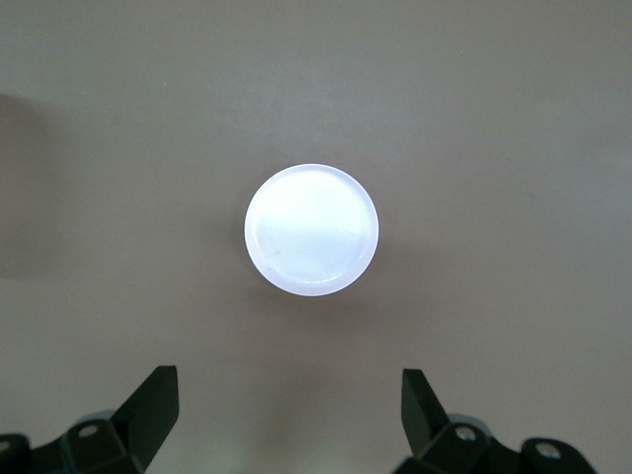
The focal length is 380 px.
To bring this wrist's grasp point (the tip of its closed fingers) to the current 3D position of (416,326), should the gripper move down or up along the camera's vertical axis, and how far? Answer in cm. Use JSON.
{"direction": "down", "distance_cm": 7.3}

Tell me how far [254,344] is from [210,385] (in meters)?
0.098

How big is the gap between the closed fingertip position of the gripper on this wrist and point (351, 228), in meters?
0.395

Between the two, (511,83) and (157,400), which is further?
(511,83)

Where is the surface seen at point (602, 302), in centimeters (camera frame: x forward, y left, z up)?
(57.3, -43.1, -9.7)

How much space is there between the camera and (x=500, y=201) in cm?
54.6

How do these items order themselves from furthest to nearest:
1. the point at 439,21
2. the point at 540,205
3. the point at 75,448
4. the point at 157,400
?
the point at 540,205, the point at 439,21, the point at 157,400, the point at 75,448

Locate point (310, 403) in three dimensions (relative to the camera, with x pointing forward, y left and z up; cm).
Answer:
(59.7, 1.2, -25.9)

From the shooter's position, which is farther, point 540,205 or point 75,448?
point 540,205

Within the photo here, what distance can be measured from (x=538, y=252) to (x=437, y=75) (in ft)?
0.966

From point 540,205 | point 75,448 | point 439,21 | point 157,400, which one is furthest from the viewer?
point 540,205

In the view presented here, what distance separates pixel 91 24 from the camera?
50.2cm

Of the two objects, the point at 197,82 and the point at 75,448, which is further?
the point at 197,82

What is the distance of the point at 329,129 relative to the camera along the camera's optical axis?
1.731 feet

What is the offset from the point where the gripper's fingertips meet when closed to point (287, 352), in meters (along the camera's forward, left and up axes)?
(0.420, 0.036, -0.114)

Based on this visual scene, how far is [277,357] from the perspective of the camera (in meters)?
0.585

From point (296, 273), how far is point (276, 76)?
27.4 cm

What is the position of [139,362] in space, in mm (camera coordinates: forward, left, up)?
(585, 275, -192)

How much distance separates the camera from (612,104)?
0.523 meters

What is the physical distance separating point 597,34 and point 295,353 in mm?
612

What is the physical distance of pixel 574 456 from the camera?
0.308 ft

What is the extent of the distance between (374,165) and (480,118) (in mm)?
159

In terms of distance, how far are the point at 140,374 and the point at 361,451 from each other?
37.1 cm

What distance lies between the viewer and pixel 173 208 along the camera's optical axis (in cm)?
54.6

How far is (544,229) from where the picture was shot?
0.554 m

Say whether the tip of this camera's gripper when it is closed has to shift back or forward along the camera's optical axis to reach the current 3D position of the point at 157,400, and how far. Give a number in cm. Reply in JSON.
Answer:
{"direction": "back", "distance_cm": 3.3}

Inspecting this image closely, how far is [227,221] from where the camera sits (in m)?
0.549
